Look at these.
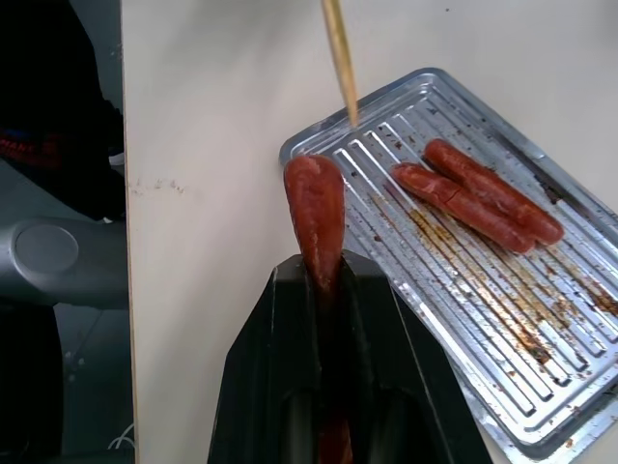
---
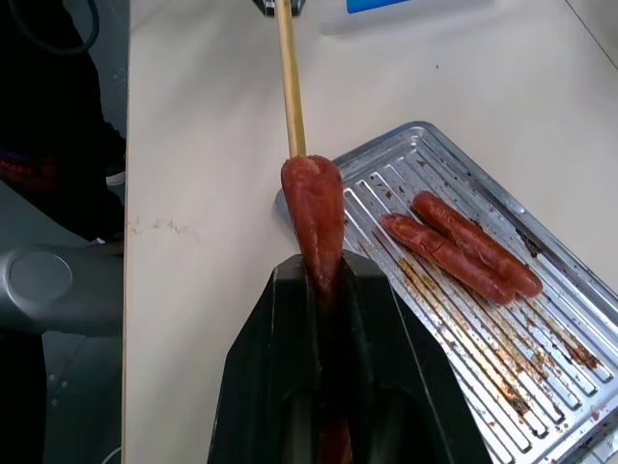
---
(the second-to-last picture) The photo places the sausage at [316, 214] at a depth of 9.0 centimetres.
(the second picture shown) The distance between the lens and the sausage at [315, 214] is 9.1 centimetres.
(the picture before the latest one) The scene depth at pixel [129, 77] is 29.1 centimetres.
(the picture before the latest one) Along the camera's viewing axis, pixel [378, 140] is 25.5 centimetres out.
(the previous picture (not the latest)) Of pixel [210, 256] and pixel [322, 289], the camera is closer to pixel [322, 289].
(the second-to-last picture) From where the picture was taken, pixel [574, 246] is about 22.0 centimetres away.
